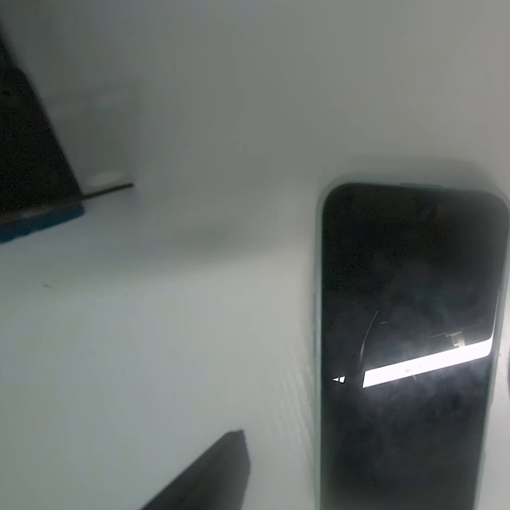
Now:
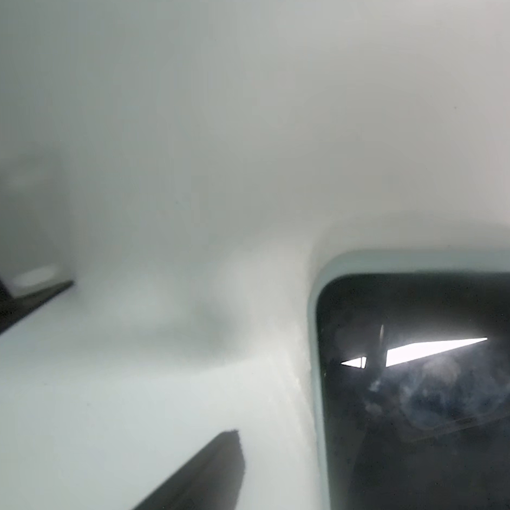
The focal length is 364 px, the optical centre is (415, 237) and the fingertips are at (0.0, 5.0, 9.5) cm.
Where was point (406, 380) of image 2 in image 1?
[389, 278]
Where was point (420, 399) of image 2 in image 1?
[399, 296]
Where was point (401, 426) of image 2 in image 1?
[383, 321]
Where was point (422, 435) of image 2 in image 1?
[399, 329]
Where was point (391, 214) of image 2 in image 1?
[382, 147]
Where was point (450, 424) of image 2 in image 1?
[422, 321]
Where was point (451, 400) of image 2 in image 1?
[423, 298]
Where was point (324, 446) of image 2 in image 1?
[320, 343]
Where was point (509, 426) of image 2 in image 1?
[468, 326]
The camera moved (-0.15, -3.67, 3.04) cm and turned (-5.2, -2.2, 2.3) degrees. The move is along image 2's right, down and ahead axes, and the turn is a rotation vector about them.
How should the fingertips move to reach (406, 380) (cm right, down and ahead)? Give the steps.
Match in image 1: (389, 278)
Lens distortion: small
Without the rotation = (389, 278) rotated by (5.2, 2.2, -2.3) degrees = (404, 245)
Parallax in y = 245 - 380 = -135 px
Pixels from centre = 245 - 237 = 8 px
Depth = (focal length * move down - pixels from centre * move ahead) / parallax = (364 * (-3.67) - 8 * 3.04) / (-135) = (-1335.88 - 24.32) / (-135) = -1360.2 / (-135) = 10.1 cm
Right of the camera ≈ -0.2 cm
Down from the camera ≈ 3.7 cm
From the fingertips = (right, down, depth) - fingertips = (-0.2, 3.7, 10.1) - (0.0, 5.0, 9.5) = (-0.2, -1.3, 0.6) cm
Would the fingertips close on that exact spot? maybe
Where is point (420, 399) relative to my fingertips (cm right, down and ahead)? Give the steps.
Match in image 1: (399, 296)
Lens distortion: small
Without the rotation = (399, 296) rotated by (5.2, 2.2, -2.3) degrees = (415, 263)
Parallax in y = 263 - 399 = -136 px
Pixels from centre = 263 - 237 = 26 px
Depth = (focal length * move down - pixels from centre * move ahead) / parallax = (364 * (-3.67) - 26 * 3.04) / (-136) = (-1335.88 - 79.04) / (-136) = -1414.92 / (-136) = 10.4 cm
Right of the camera ≈ 0.1 cm
Down from the camera ≈ 4.3 cm
From the fingertips = (right, down, depth) - fingertips = (0.1, 4.3, 10.4) - (0.0, 5.0, 9.5) = (0.1, -0.7, 0.9) cm
Would the fingertips close on that exact spot? maybe
